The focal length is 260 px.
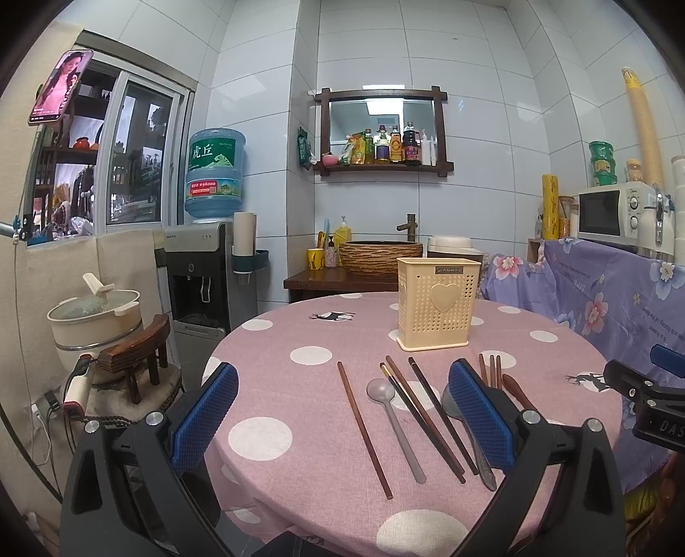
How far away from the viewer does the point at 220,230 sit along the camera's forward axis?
2.876 ft

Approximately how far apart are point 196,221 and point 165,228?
15.1 cm

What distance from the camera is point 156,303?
0.918 m

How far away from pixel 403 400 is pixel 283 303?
3.145 feet

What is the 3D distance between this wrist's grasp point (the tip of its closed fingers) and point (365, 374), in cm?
26.1

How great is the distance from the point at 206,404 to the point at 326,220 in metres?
1.447

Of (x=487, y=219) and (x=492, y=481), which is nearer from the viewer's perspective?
(x=492, y=481)

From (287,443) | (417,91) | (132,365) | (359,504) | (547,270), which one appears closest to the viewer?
(359,504)

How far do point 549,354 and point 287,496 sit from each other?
484 mm

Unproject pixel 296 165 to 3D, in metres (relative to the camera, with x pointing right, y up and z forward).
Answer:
(-0.226, 0.585, 1.147)

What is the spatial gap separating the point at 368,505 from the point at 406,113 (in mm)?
1659

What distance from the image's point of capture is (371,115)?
1297 mm

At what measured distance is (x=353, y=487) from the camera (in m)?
0.177

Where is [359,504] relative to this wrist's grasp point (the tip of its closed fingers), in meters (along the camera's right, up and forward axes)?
(0.014, -0.140, 0.028)

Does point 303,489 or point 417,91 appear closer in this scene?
point 303,489

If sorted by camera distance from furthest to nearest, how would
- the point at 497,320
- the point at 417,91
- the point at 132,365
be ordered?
the point at 417,91 → the point at 497,320 → the point at 132,365

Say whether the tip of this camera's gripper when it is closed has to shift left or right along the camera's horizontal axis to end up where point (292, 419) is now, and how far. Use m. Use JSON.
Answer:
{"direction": "left", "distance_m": 0.058}

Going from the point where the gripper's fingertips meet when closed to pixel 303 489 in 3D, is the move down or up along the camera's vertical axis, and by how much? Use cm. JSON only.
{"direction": "down", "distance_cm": 13.7}

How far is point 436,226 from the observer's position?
1.370m

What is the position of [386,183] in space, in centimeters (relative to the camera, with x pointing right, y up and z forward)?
(24.1, 57.8, 136.9)

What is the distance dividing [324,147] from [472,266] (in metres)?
1.270

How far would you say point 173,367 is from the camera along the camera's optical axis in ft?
1.818

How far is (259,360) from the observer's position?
1.335 feet

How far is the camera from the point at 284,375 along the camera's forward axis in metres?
0.367

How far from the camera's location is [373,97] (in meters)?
1.234

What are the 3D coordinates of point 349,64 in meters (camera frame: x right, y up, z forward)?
(0.037, 1.413, 1.224)

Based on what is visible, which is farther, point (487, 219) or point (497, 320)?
point (487, 219)
